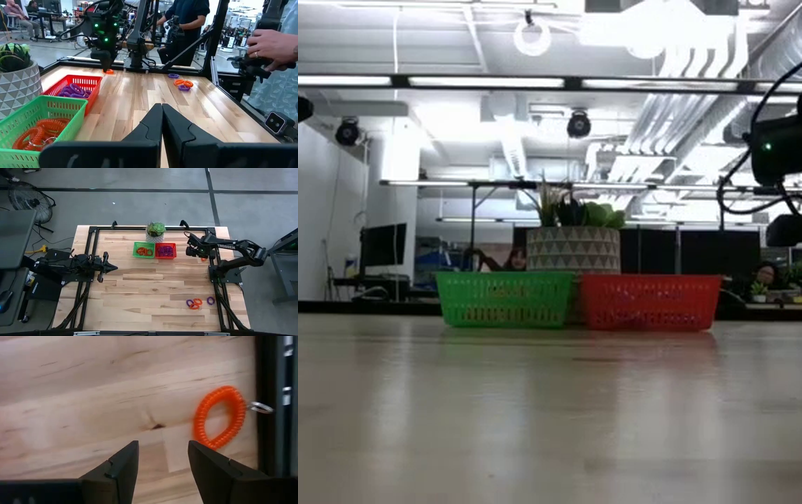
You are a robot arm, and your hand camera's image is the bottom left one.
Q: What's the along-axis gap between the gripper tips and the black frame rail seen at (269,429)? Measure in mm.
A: 37 mm
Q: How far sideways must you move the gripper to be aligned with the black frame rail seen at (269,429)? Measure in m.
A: 0.105 m to the right
